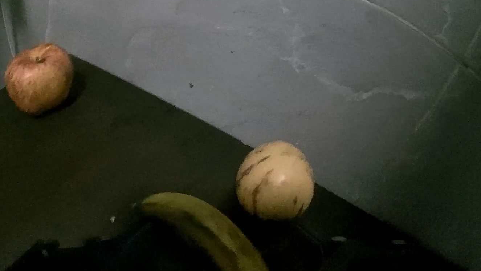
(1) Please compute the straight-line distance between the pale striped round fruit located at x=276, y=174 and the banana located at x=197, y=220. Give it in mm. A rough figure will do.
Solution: 52mm.
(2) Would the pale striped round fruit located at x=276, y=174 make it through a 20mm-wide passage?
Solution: No.
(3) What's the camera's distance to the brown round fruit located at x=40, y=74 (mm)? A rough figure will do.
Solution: 174mm.
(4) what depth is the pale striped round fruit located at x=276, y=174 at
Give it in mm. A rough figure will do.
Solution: 155mm.
